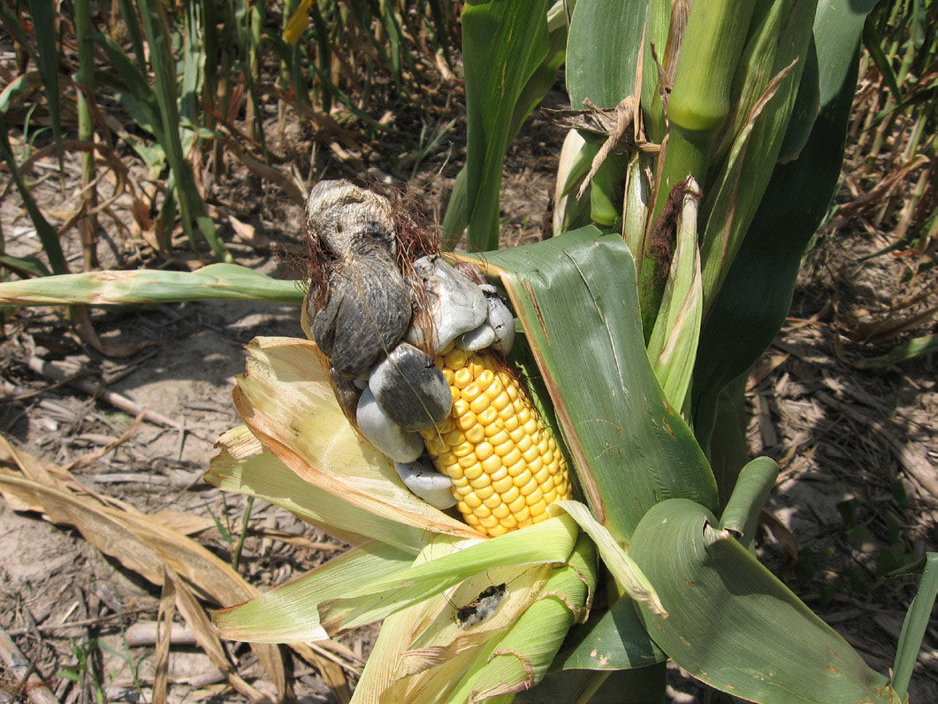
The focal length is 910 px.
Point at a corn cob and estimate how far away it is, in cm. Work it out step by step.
Pixel: (494, 447)
Opposite edges: (459, 349), (524, 525)
Size in the image = √((524 − 459)² + (525 − 349)²) = 188 px
Actual size ≈ 6.7 cm
Distance = focal length × actual size / size in the image = 910 × 6.7 / 188 = 32.4 cm
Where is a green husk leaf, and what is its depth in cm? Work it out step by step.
Pixel: (603, 377)
Opposite edges: (547, 241), (654, 503)
Size in the image = √((654 − 547)² + (503 − 241)²) = 283 px
Actual size ≈ 9.5 cm
Distance = focal length × actual size / size in the image = 910 × 9.5 / 283 = 30.5 cm
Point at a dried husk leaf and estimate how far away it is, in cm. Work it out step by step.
Pixel: (324, 435)
Opposite edges: (248, 361), (479, 537)
Size in the image = √((479 − 248)² + (537 − 361)²) = 290 px
Actual size ≈ 11.2 cm
Distance = focal length × actual size / size in the image = 910 × 11.2 / 290 = 35.1 cm
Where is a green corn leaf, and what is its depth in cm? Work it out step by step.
Pixel: (768, 262)
Opposite edges: (697, 440), (856, 62)
Size in the image = √((856 − 697)² + (440 − 62)²) = 410 px
Actual size ≈ 16.2 cm
Distance = focal length × actual size / size in the image = 910 × 16.2 / 410 = 36.0 cm
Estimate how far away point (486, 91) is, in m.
0.38
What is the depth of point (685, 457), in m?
0.31
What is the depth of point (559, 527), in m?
0.33
